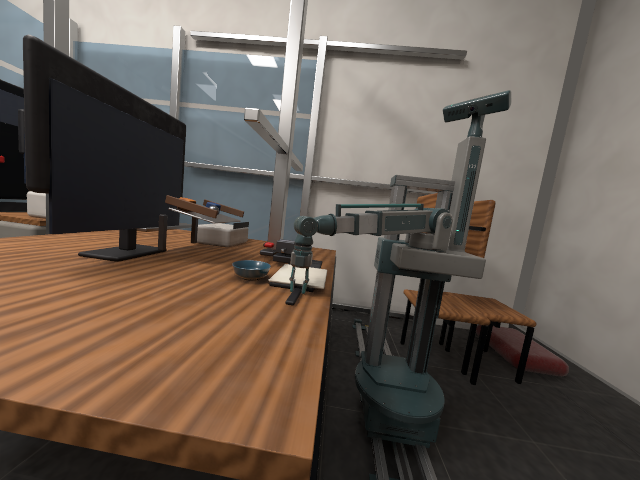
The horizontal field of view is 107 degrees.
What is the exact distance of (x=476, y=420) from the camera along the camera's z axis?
1.34m

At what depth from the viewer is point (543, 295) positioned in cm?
254.9

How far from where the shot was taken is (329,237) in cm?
257.2

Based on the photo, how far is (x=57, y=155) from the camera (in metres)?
0.76

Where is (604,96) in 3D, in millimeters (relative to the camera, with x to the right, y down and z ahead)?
(2606, -1315, 2191)

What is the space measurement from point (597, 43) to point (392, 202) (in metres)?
3.09

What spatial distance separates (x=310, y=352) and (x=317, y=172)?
2212mm

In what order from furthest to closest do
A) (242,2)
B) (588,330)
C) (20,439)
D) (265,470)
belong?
(242,2)
(588,330)
(20,439)
(265,470)

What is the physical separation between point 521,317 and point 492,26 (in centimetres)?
260.4

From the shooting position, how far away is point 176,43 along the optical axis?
2.39 m

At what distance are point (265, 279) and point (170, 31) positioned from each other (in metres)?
3.07

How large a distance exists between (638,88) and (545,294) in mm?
1906

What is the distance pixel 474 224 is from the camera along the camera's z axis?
68.81 inches

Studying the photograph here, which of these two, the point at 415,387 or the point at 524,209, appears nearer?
the point at 415,387

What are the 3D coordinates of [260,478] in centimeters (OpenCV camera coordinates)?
(-7.5, 30.0, 30.1)

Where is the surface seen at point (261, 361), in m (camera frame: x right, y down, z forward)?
(-0.113, 0.235, 0.462)

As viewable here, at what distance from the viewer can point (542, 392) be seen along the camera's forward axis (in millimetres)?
1657

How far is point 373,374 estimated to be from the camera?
1.23 meters

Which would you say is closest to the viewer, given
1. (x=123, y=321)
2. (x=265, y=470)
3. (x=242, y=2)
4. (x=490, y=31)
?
(x=265, y=470)

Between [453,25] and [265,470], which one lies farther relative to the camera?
[453,25]

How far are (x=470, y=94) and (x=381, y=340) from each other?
2.47 metres

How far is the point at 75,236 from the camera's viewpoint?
132.4 centimetres

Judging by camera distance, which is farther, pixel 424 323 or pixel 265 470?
pixel 424 323
